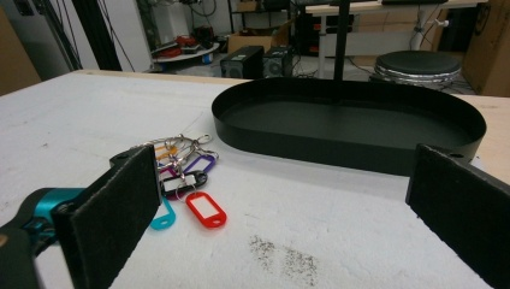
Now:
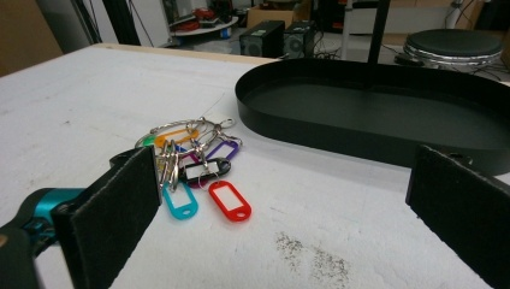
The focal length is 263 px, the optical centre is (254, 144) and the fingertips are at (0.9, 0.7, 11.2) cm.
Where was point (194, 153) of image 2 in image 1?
[172, 167]
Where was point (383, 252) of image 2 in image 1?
[348, 247]
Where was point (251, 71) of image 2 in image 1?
[228, 90]
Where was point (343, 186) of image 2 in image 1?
[313, 190]
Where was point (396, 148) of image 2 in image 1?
[360, 154]
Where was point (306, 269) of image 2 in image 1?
[277, 267]
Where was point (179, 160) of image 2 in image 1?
[159, 174]
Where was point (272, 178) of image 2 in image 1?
[247, 187]
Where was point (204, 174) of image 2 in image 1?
[182, 186]
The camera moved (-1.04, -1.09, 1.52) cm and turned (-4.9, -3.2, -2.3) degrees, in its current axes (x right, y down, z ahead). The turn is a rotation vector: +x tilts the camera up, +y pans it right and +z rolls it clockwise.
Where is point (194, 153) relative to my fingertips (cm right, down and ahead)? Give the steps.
In image 1: (172, 167)
Lens distortion: small, but the shift is too small to rely on once the turn is undone
Estimated depth ~ 25.6 cm
Right of the camera = (x - centre x) * depth / focal length = (194 - 254) * 25.6 / 263 = -5.8 cm
Down from the camera = (y - centre y) * depth / focal length = (153 - 144) * 25.6 / 263 = 0.9 cm
From the fingertips = (right, down, depth) - fingertips = (-5.8, 0.9, 25.6) - (0.9, 0.7, 11.2) = (-6.7, 0.2, 14.4) cm
Between the fingers? no
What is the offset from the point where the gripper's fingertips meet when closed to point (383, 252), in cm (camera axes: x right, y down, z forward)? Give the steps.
In image 1: (348, 247)
Lens distortion: small
With the camera's turn undone = (348, 247) rotated by (4.9, 3.2, 2.3) degrees = (358, 228)
Parallax in x = 358 - 383 = -25 px
Pixels from centre = 358 - 254 = 104 px
Depth = (focal length * move right - pixels from centre * move ahead) / parallax = (263 * (-1.04) - 104 * 1.52) / (-25) = (-273.52 - 158.08) / (-25) = -431.6 / (-25) = 17.3 cm
Right of the camera = (x - centre x) * depth / focal length = (383 - 254) * 17.3 / 263 = 8.5 cm
Down from the camera = (y - centre y) * depth / focal length = (252 - 144) * 17.3 / 263 = 7.1 cm
From the fingertips = (right, down, depth) - fingertips = (8.5, 7.1, 17.3) - (0.9, 0.7, 11.2) = (7.6, 6.4, 6.1) cm
Between the fingers? no
